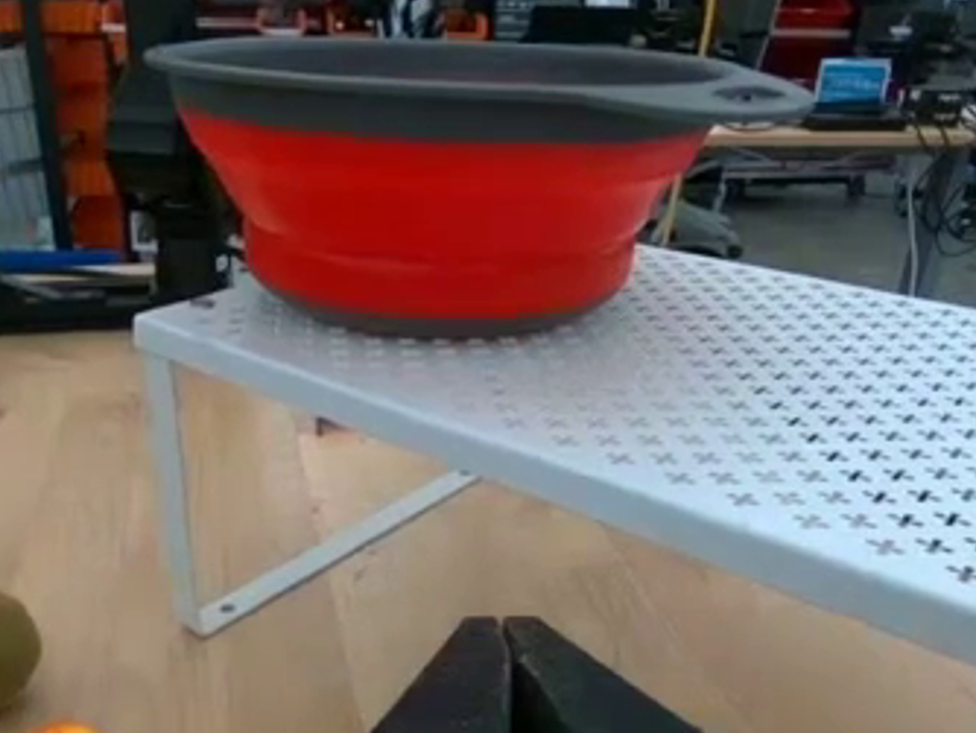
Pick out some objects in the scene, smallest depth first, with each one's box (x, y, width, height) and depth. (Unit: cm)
red collapsible bowl: [146, 38, 663, 298], 25.2 cm
laptop: [804, 58, 102, 73], 246.5 cm

